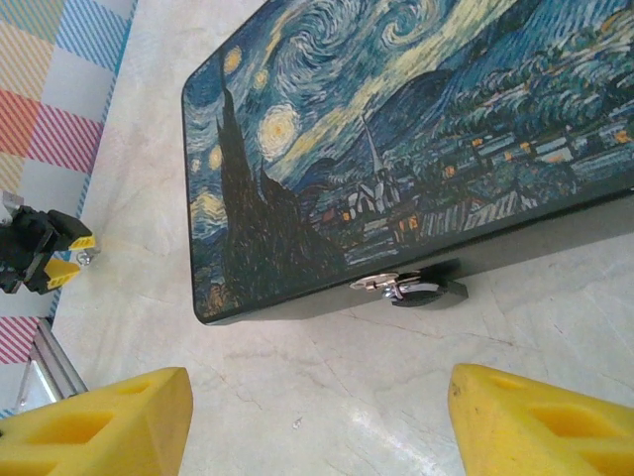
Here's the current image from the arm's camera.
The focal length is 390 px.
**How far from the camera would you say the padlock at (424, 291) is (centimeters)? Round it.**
Roughly 19 cm from the viewpoint.

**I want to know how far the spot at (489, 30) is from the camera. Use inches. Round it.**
Maybe 6 in.

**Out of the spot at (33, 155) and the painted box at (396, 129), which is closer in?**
The painted box at (396, 129) is closer.

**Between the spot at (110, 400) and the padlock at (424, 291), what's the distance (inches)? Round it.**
Roughly 6 in.

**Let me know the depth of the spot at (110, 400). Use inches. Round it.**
3 in, roughly.

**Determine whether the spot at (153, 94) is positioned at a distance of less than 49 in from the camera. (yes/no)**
Yes.

